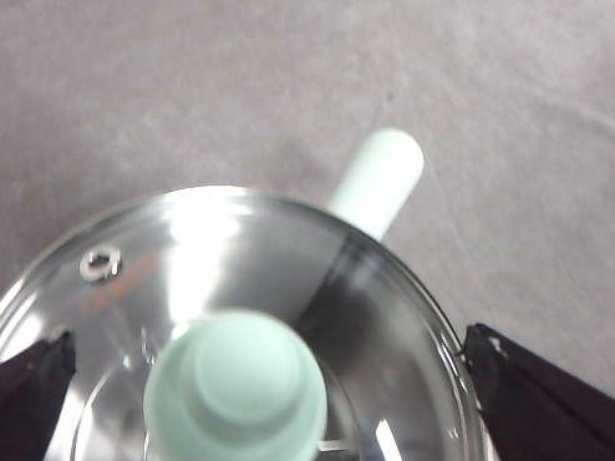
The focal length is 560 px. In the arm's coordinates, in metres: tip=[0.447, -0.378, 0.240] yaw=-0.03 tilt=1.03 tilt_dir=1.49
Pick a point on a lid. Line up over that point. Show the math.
Lid: pixel (225, 345)
Where the gripper would land: (267, 382)
Error right in the image ≈ -0.011 m
Error up in the image ≈ 0.008 m
Image right, in the arm's axes = (cos(yaw), sin(yaw)) = (cos(-0.03), sin(-0.03)) = (1.000, -0.030)
Image up, in the arm's axes = (-sin(yaw), cos(yaw)) = (0.030, 1.000)
Move = error right * image right + error up * image up = -0.011 * (1.000, -0.030) + 0.008 * (0.030, 1.000) = (-0.011, 0.008) m
New position = tip + move = (0.447, -0.378) + (-0.011, 0.008) = (0.436, -0.370) m
Distance to move = sqrt((-0.011)^2 + 0.008^2) = 0.014 m
Lined up before moving (within 0.02 m)? 0.014 < 0.02, so yes
